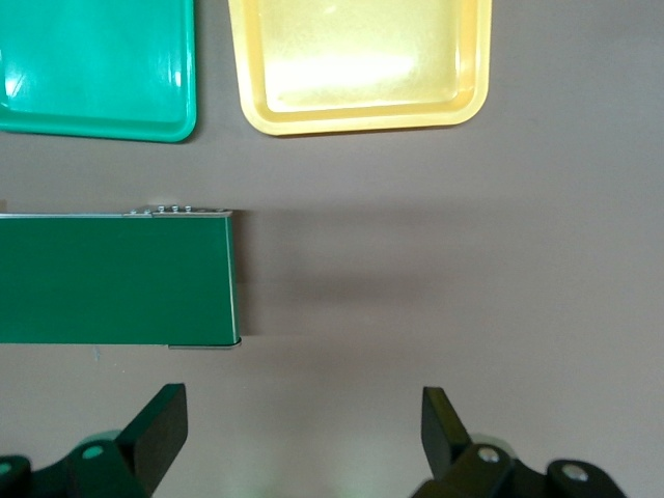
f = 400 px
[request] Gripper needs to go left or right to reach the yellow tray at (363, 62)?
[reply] right
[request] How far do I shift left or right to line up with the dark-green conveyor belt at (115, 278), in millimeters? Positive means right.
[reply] -228
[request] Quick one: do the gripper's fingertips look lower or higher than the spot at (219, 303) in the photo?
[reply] Lower
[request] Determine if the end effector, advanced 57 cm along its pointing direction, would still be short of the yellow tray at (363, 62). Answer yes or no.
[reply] No
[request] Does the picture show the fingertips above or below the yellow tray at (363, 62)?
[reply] Below
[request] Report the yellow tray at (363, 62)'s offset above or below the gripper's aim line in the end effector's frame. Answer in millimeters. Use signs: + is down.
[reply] -234
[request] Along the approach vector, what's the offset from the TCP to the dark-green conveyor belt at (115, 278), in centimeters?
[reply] 28.0
